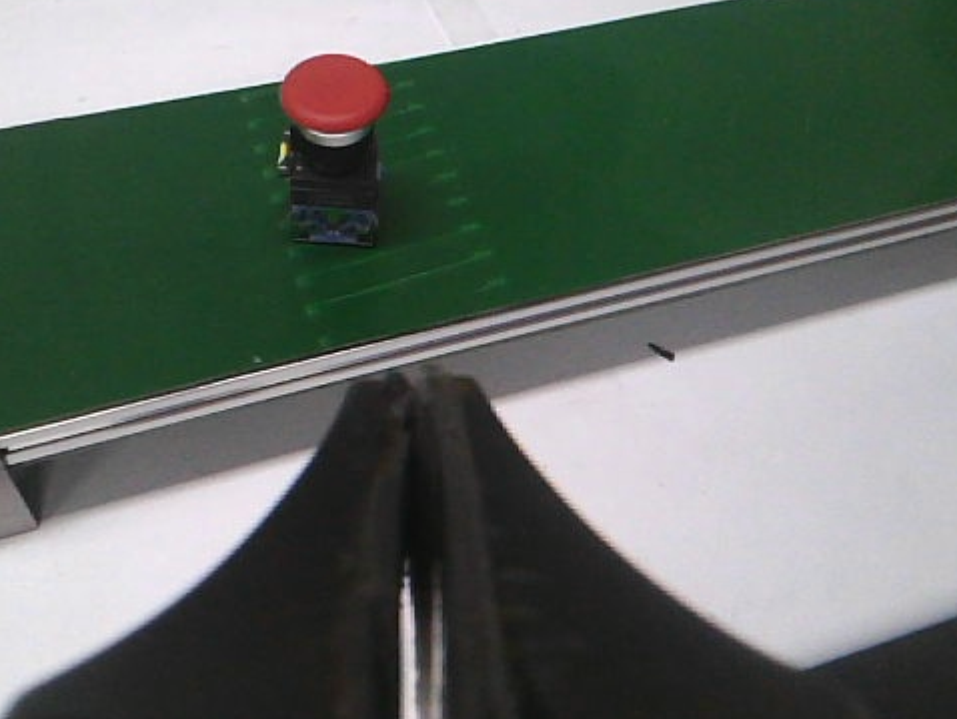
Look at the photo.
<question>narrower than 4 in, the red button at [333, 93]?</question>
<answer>yes</answer>
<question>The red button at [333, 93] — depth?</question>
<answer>around 34.1 cm</answer>
